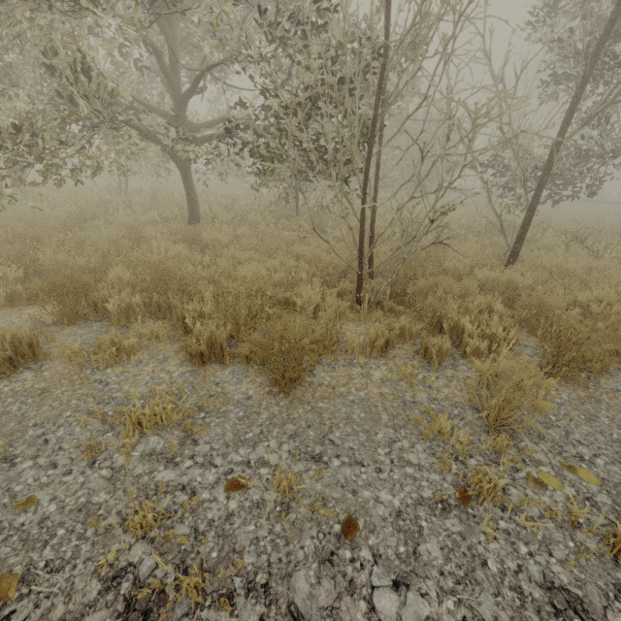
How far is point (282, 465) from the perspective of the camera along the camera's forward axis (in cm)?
211

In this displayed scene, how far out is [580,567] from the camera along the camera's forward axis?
1.68 metres

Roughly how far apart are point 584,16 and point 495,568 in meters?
11.4

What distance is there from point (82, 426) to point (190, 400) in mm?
764

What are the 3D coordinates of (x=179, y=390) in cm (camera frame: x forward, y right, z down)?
(260, -109, 67)

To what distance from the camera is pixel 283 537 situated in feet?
5.60

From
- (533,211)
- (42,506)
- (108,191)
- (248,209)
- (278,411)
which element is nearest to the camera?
(42,506)

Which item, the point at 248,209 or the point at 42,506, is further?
the point at 248,209

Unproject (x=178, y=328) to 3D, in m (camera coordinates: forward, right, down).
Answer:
(3.53, -1.51, 0.20)

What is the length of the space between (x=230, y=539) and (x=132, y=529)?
0.51 metres

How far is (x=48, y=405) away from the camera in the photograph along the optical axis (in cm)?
245

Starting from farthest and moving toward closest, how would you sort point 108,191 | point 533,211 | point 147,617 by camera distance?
point 108,191 > point 533,211 > point 147,617

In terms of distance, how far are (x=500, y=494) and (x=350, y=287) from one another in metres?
3.52

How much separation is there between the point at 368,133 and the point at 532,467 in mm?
4934

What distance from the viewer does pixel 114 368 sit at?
9.24 feet

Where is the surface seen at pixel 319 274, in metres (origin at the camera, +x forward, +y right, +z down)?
(5.28, 0.16, -0.62)

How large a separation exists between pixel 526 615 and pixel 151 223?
9.48m

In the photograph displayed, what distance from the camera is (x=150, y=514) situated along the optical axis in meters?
1.62

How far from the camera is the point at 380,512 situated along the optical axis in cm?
187

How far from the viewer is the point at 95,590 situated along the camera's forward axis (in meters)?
1.43

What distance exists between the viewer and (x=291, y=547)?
1663 millimetres

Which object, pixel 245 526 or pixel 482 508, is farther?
pixel 482 508
